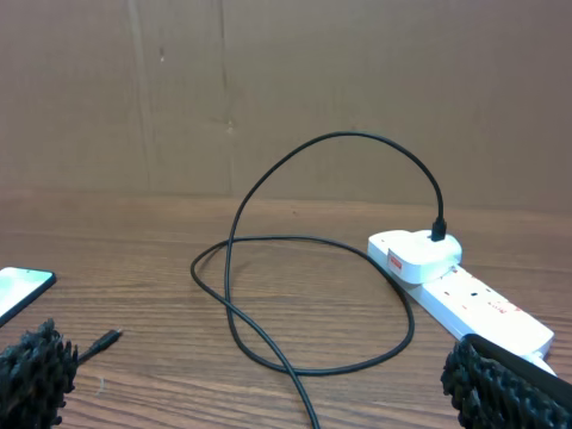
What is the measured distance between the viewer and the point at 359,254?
1.616ft

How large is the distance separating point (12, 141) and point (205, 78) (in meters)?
0.39

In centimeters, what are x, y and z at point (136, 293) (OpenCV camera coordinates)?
(-16.5, 8.7, 41.8)

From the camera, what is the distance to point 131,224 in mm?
569

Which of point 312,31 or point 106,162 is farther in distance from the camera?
point 106,162

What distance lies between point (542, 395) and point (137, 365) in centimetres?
32.6

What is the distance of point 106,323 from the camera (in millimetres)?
374

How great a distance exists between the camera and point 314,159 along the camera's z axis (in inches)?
24.28

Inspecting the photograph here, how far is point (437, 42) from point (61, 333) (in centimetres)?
57.2

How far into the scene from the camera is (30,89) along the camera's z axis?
0.62 meters

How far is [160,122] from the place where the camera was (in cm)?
62.2

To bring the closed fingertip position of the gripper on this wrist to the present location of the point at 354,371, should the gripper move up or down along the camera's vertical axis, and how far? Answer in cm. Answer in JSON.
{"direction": "down", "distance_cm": 9.6}

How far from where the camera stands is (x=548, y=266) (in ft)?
1.53

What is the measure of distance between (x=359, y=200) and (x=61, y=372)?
1.894ft

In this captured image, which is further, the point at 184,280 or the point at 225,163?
the point at 225,163

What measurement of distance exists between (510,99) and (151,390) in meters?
0.57

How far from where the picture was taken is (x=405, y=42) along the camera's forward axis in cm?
53.4

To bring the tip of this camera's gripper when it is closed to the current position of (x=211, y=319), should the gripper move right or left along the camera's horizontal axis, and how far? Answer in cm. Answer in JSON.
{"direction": "left", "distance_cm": 6.9}

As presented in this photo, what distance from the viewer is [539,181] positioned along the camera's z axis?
589 mm

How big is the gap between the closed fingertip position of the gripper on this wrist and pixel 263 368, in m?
0.25

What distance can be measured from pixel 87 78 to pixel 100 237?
26.9cm

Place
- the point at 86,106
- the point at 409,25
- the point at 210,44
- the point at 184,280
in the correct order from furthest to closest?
the point at 86,106
the point at 210,44
the point at 409,25
the point at 184,280

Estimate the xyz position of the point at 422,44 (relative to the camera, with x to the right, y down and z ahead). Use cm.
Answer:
(18.5, -23.2, 53.2)

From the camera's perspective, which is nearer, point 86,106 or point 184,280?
point 184,280

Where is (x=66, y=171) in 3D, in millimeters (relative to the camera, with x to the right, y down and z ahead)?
(-398, -79, 679)

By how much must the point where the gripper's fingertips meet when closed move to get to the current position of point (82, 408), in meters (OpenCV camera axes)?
(-0.152, 0.115, 0.194)

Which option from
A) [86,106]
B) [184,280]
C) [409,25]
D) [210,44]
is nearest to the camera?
[184,280]
